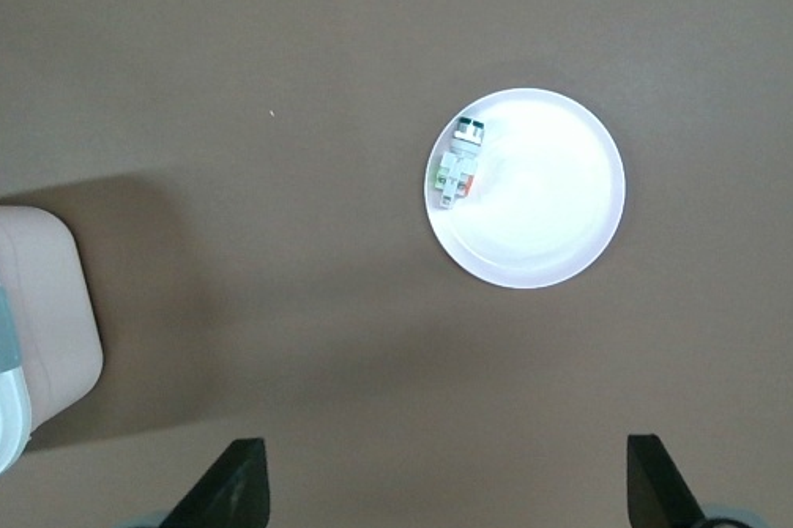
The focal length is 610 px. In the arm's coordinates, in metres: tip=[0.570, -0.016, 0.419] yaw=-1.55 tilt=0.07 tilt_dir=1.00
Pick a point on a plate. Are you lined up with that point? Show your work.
Plate: pixel (554, 216)
Going straight down, the gripper lands at: (498, 254)
Offset right in the image ~ 0.053 m
Offset up in the image ~ 0.036 m
Image right, in the arm's axes = (cos(yaw), sin(yaw)) = (cos(-1.55), sin(-1.55)) = (0.021, -1.000)
Image up, in the arm's axes = (-sin(yaw), cos(yaw)) = (1.000, 0.021)
Move = offset right * image right + offset up * image up = 0.053 * (0.021, -1.000) + 0.036 * (1.000, 0.021) = (0.037, -0.052) m
Goal = tip + move = (0.570, -0.016) + (0.037, -0.052) = (0.607, -0.068) m
Distance to move = sqrt(0.037**2 + (-0.052)**2) = 0.064 m
Lined up (within 0.02 m)? 0.064 >= 0.02, so no
